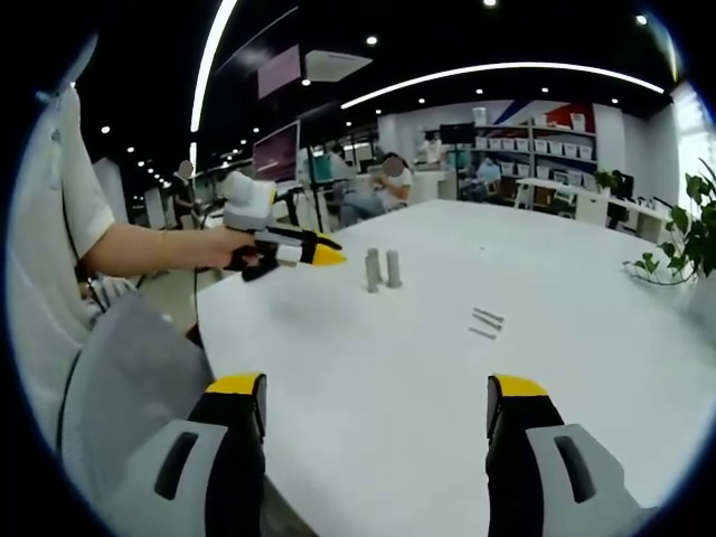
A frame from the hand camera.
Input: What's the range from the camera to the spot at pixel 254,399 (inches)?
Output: 4.4 in
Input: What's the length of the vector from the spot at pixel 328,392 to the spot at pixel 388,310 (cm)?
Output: 16.5 cm
